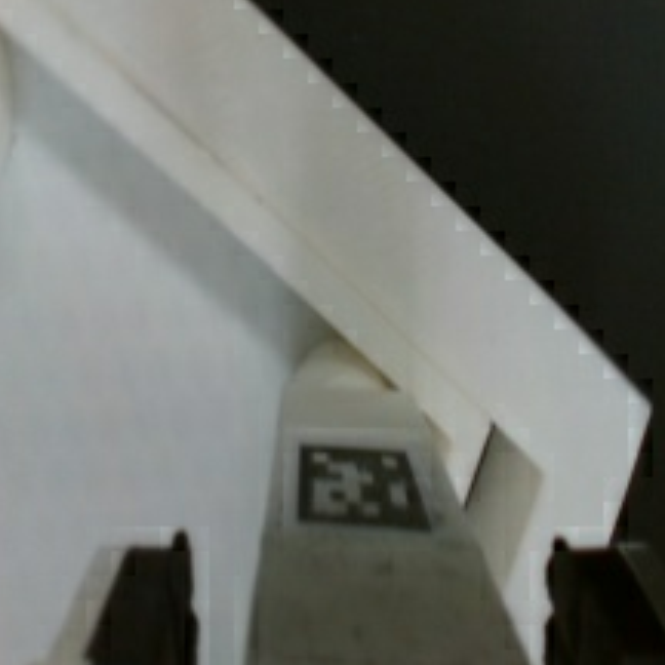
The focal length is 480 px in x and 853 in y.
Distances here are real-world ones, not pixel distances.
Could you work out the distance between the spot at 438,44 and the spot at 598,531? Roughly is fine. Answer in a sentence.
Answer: The segment joining the spot at 438,44 and the spot at 598,531 has a length of 8 cm.
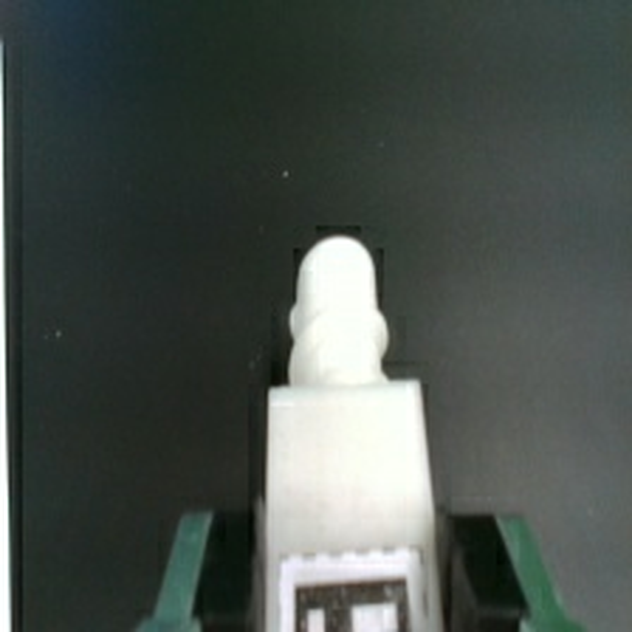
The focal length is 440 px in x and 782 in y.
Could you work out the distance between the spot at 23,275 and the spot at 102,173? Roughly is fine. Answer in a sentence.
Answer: The segment joining the spot at 23,275 and the spot at 102,173 has a length of 3 cm.
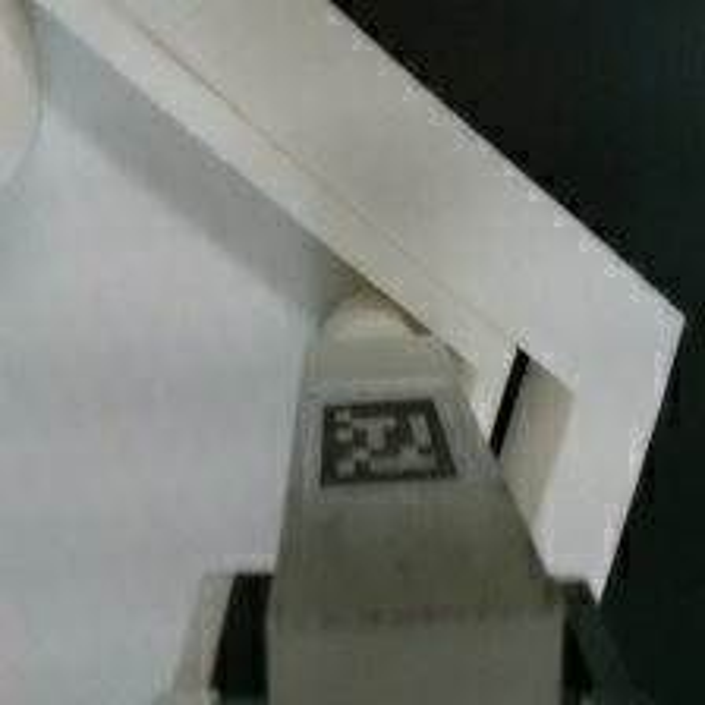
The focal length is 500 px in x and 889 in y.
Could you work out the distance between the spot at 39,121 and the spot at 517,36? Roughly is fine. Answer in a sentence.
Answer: The segment joining the spot at 39,121 and the spot at 517,36 has a length of 13 cm.
